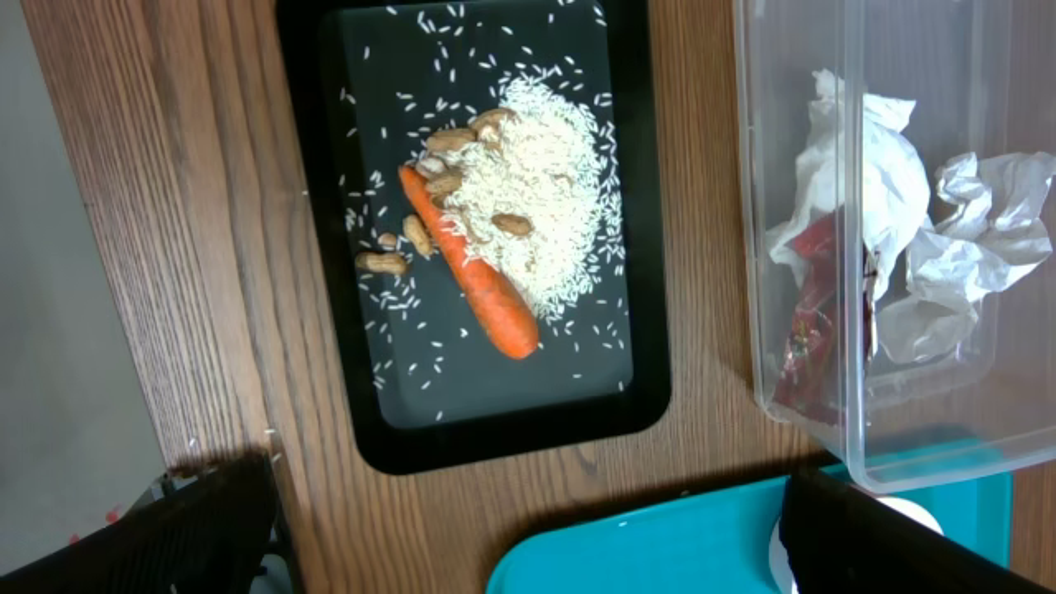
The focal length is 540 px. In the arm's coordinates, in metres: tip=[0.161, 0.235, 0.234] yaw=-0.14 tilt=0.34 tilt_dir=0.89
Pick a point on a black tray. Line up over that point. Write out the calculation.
Black tray: at (584, 393)
Spot straight below the gripper: (457, 290)
Error right in the image ≈ 0.084 m
Error up in the image ≈ -0.070 m
Image right, in the arm's axes = (cos(yaw), sin(yaw)) = (cos(-0.14), sin(-0.14)) = (0.990, -0.140)
Image up, in the arm's axes = (-sin(yaw), cos(yaw)) = (0.140, 0.990)
Move = error right · image right + error up · image up = 0.084 · (0.990, -0.140) + (-0.070) · (0.140, 0.990) = (0.073, -0.081) m
Target = tip + move = (0.161, 0.235) + (0.073, -0.081) = (0.234, 0.154) m
Length of the move = √(0.073² + (-0.081)²) = 0.109 m
Lined up to begin with (within 0.02 m)? 0.109 ≥ 0.02, so no
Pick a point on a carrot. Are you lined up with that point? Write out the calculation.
Carrot: at (504, 315)
Spot straight below the gripper: (457, 290)
Error right in the image ≈ 0.026 m
Error up in the image ≈ -0.012 m
Image right, in the arm's axes = (cos(yaw), sin(yaw)) = (cos(-0.14), sin(-0.14)) = (0.990, -0.140)
Image up, in the arm's axes = (-sin(yaw), cos(yaw)) = (0.140, 0.990)
Move = error right · image right + error up · image up = 0.026 · (0.990, -0.140) + (-0.012) · (0.140, 0.990) = (0.024, -0.016) m
Target = tip + move = (0.161, 0.235) + (0.024, -0.016) = (0.185, 0.219) m
Length of the move = √(0.024² + (-0.016)²) = 0.029 m
Lined up (within 0.02 m)? 0.029 ≥ 0.02, so no
